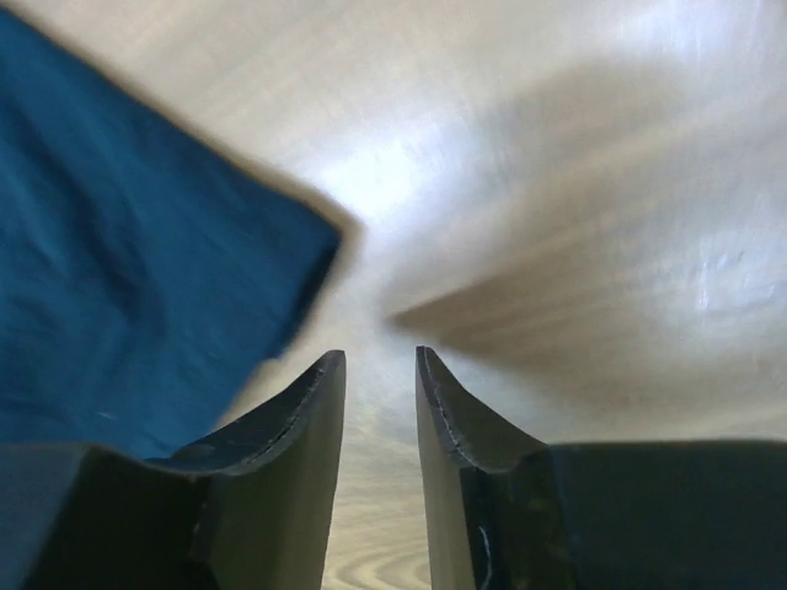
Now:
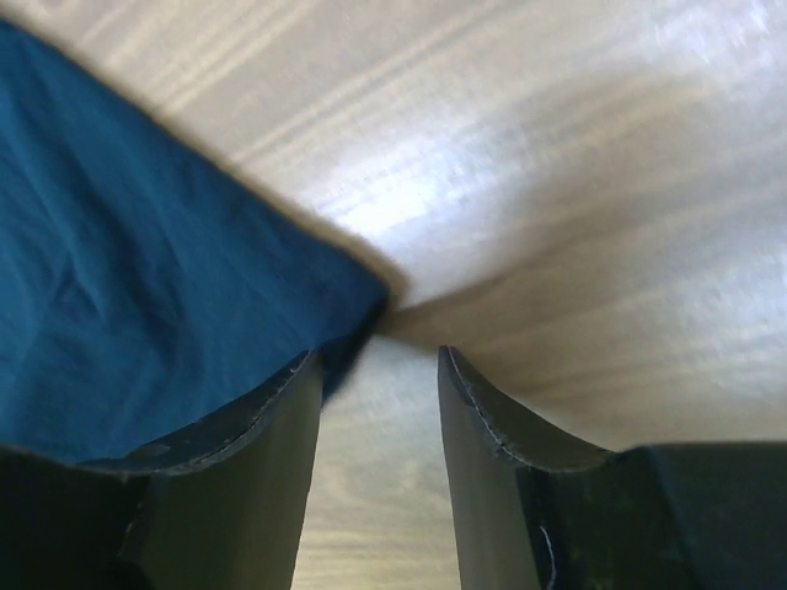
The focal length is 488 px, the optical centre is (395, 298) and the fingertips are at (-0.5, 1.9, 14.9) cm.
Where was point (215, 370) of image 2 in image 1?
[178, 325]
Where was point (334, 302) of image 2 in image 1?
[288, 248]
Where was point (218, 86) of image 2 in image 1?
[164, 38]
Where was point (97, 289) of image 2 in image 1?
[56, 249]
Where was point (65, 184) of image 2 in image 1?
[18, 144]
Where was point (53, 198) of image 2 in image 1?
[6, 157]
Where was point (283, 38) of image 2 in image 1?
out of view
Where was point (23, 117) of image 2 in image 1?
out of view
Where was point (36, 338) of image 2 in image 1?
out of view
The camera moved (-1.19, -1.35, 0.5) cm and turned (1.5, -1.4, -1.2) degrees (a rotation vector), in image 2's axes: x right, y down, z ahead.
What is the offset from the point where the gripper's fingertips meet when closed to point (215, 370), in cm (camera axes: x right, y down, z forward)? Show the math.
Same point in image 1: (178, 325)
Lens distortion: small
With the camera's turn undone = (178, 325) rotated by (-1.5, 1.4, 1.2) degrees = (191, 333)
Parallax in y = 333 - 370 = -37 px
Pixels from centre = 333 - 298 = 35 px
Depth = (focal length * move down - pixels from centre * move ahead) / parallax = (488 * (-1.35) - 35 * 0.5) / (-37) = (-658.8 - 17.5) / (-37) = -676.3 / (-37) = 18.3 cm
Right of the camera = (x - centre x) * depth / focal length = (215 - 395) * 18.3 / 488 = -6.8 cm
Down from the camera = (y - centre y) * depth / focal length = (370 - 298) * 18.3 / 488 = 2.7 cm
Offset = (right, down, depth) - fingertips = (-6.8, 2.7, 18.3) - (-0.5, 1.9, 14.9) = (-6.3, 0.8, 3.4) cm
Would the fingertips close on that exact spot? no
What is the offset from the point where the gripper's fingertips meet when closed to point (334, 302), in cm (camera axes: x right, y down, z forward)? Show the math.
Same point in image 1: (288, 248)
Lens distortion: small
With the camera's turn undone = (288, 248) rotated by (-1.5, 1.4, 1.2) degrees = (302, 259)
Parallax in y = 259 - 302 = -43 px
Pixels from centre = 259 - 298 = -39 px
Depth = (focal length * move down - pixels from centre * move ahead) / parallax = (488 * (-1.35) - (-39) * 0.5) / (-43) = (-658.8 - (-19.5)) / (-43) = -639.3 / (-43) = 14.9 cm
Right of the camera = (x - centre x) * depth / focal length = (334 - 395) * 14.9 / 488 = -1.9 cm
Down from the camera = (y - centre y) * depth / focal length = (302 - 298) * 14.9 / 488 = 0.1 cm
Offset = (right, down, depth) - fingertips = (-1.9, 0.1, 14.9) - (-0.5, 1.9, 14.9) = (-1.4, -1.8, 0.0) cm
Would the fingertips close on that exact spot? maybe
